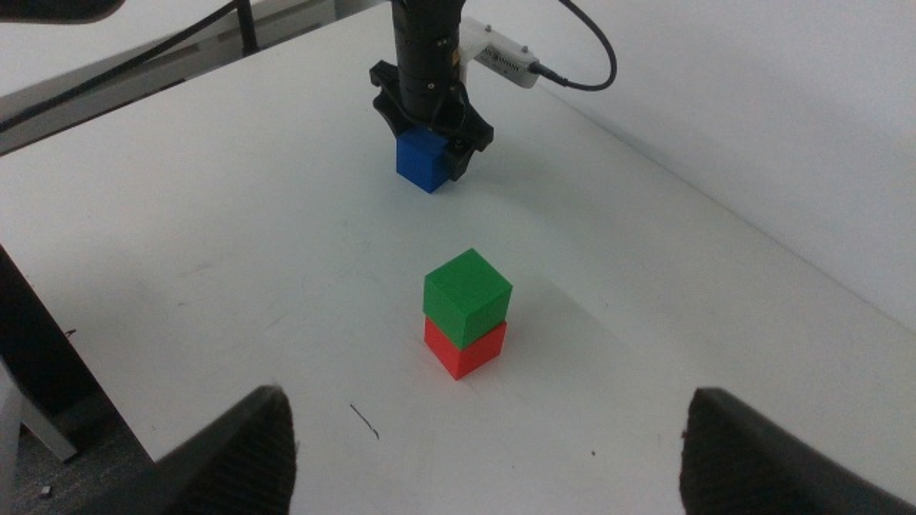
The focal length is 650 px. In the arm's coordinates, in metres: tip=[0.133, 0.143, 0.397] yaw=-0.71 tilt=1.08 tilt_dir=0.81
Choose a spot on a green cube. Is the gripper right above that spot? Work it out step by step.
Green cube: pixel (465, 288)
Spot straight below the gripper: below the image
Error right in the image ~ 0.024 m
Error up in the image ~ 0.258 m
Image right, in the arm's axes = (cos(yaw), sin(yaw)) = (cos(-0.71), sin(-0.71)) = (0.758, -0.652)
Image up, in the arm's axes = (-sin(yaw), cos(yaw)) = (0.652, 0.758)
Move = error right * image right + error up * image up = 0.024 * (0.758, -0.652) + 0.258 * (0.652, 0.758) = (0.186, 0.180) m
Goal = tip + move = (0.133, 0.143) + (0.186, 0.180) = (0.319, 0.323) m
Length of the move = sqrt(0.186**2 + 0.180**2) = 0.259 m
Lined up (within 0.02 m)? 0.259 >= 0.02, so no
